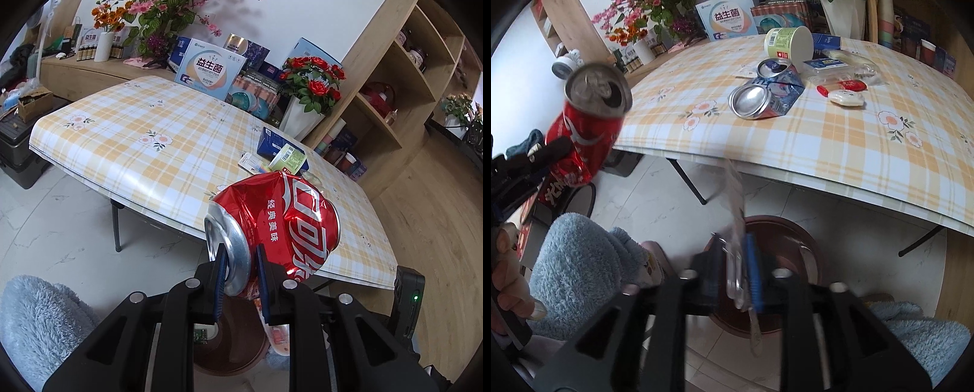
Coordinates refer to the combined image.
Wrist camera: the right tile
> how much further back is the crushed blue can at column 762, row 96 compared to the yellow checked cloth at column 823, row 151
3.0 cm
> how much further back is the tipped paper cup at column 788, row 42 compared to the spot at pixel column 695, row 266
11.1 cm
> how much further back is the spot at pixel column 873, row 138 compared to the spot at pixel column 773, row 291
8.4 cm
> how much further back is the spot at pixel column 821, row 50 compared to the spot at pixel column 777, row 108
3.0 cm
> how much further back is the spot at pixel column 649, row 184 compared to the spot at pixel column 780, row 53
73.2 cm
